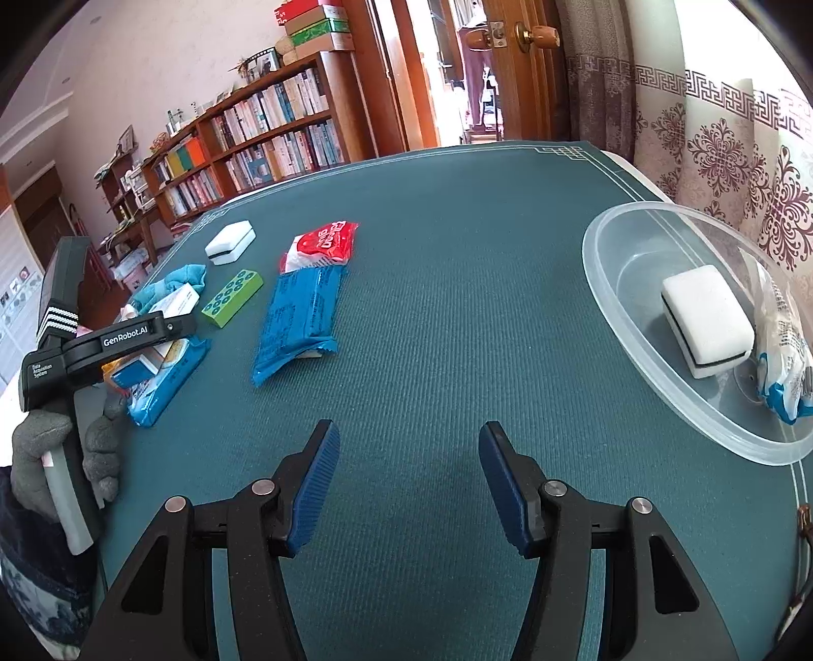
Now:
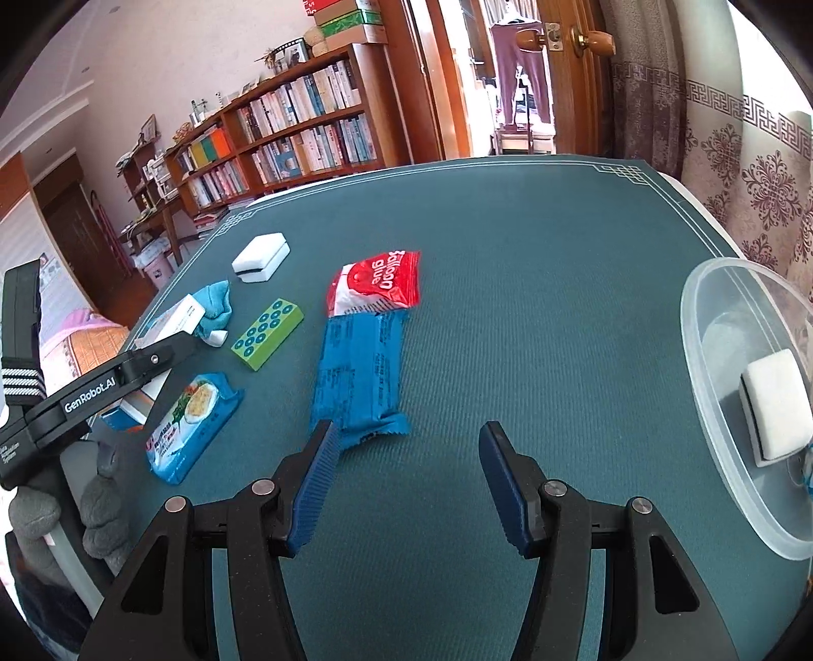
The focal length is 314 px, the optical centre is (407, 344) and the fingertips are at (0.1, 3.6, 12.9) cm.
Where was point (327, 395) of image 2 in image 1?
[273, 327]
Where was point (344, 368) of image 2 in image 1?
[287, 306]
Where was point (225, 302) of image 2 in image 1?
[199, 278]
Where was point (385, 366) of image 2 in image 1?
[320, 301]
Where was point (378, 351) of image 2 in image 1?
[314, 290]
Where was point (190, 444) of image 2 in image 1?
[162, 386]
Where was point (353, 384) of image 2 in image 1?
[293, 315]
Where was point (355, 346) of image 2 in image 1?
[297, 290]
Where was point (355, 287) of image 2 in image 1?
[302, 249]
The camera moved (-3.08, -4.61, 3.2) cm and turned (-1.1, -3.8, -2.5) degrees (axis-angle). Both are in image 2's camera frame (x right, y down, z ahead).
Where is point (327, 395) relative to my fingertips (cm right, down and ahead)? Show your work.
In image 1: (273, 327)
Lens distortion: small
With the camera's turn undone = (273, 327) rotated by (1.1, 3.8, 2.5) degrees = (298, 316)
Parallax in y = 316 - 395 = -79 px
Pixels from centre = 316 - 344 = -28 px
Depth = (focal length * move down - pixels from centre * move ahead) / parallax = (314 * (-4.61) - (-28) * 3.2) / (-79) = (-1447.54 - (-89.6)) / (-79) = -1357.94 / (-79) = 17.2 cm
Right of the camera: about -4.5 cm
Down from the camera: about 2.9 cm
From the fingertips = (right, down, depth) - fingertips = (-4.5, 2.9, 17.2) - (0.1, 3.6, 12.9) = (-4.6, -0.7, 4.3) cm
Between the fingers? no
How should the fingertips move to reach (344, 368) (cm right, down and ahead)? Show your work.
In image 1: (287, 306)
Lens distortion: small
With the camera's turn undone = (287, 306) rotated by (1.1, 3.8, 2.5) degrees = (312, 296)
Parallax in y = 296 - 368 = -72 px
Pixels from centre = 296 - 344 = -48 px
Depth = (focal length * move down - pixels from centre * move ahead) / parallax = (314 * (-4.61) - (-48) * 3.2) / (-72) = (-1447.54 - (-153.6)) / (-72) = -1293.94 / (-72) = 18.0 cm
Right of the camera = (x - centre x) * depth / focal length = (344 - 407) * 18.0 / 314 = -3.6 cm
Down from the camera = (y - centre y) * depth / focal length = (368 - 344) * 18.0 / 314 = 1.4 cm
From the fingertips = (right, down, depth) - fingertips = (-3.6, 1.4, 18.0) - (0.1, 3.6, 12.9) = (-3.7, -2.2, 5.1) cm
Between the fingers? no
